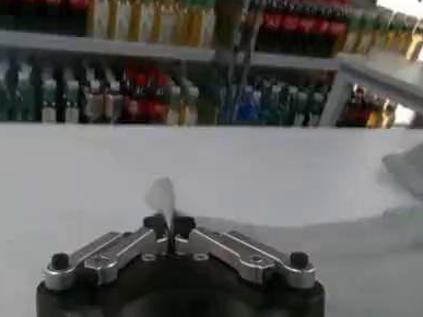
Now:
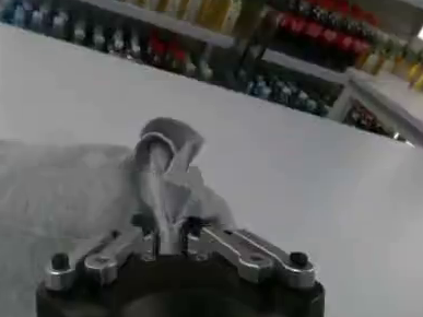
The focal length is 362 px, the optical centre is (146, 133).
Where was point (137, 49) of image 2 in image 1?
[116, 85]
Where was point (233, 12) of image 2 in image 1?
[208, 24]
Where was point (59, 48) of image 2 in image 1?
[83, 140]
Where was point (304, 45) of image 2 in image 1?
[284, 40]
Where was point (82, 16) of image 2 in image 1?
[48, 63]
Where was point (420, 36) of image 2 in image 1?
[379, 4]
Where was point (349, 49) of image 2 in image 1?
[328, 34]
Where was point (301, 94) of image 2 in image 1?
[290, 89]
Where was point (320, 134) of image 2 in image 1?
[406, 157]
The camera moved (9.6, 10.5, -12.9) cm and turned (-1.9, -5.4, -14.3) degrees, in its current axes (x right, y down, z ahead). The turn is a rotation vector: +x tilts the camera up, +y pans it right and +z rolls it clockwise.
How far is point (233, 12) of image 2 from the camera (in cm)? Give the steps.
Same point in image 1: (208, 24)
Lens distortion: small
Without the rotation = (208, 24) rotated by (1.9, 5.4, 14.3) degrees = (272, 32)
Parallax in x = 272 - 233 = 39 px
Pixels from centre = 272 - 146 = 126 px
Depth = (focal length × move right - pixels from centre × move ahead) / parallax = (362 × 9.6 - 126 × (-12.9)) / 39 = (3475.2 - (-1625.4)) / 39 = 5100.6 / 39 = 130.8 cm
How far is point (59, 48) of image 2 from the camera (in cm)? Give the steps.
Same point in image 1: (83, 140)
Lens distortion: small
Without the rotation = (83, 140) rotated by (1.9, 5.4, 14.3) degrees = (119, 117)
Parallax in y = 117 - 48 = 69 px
Pixels from centre = 117 - 133 = -16 px
Depth = (focal length × move down - pixels from centre × move ahead) / parallax = (362 × 10.5 - (-16) × (-12.9)) / 69 = (3801 - 206.4) / 69 = 3594.6 / 69 = 52.1 cm
